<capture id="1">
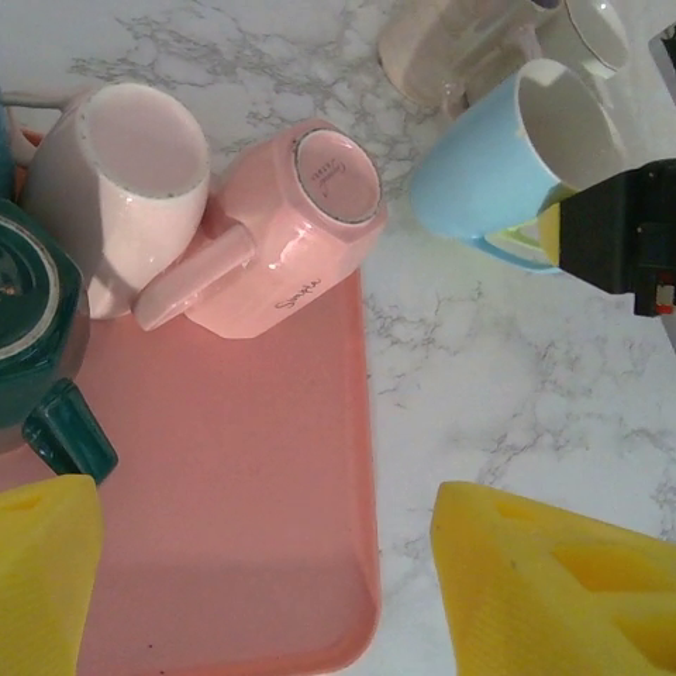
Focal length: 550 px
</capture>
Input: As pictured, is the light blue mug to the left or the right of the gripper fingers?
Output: Right
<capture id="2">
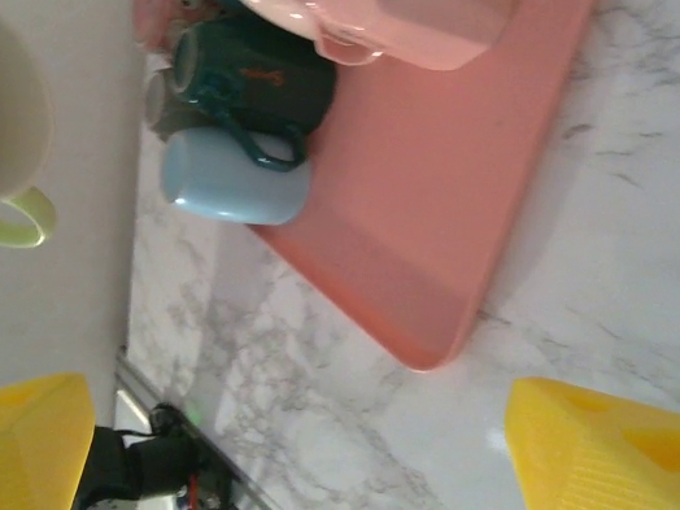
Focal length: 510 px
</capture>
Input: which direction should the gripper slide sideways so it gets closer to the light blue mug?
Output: Left
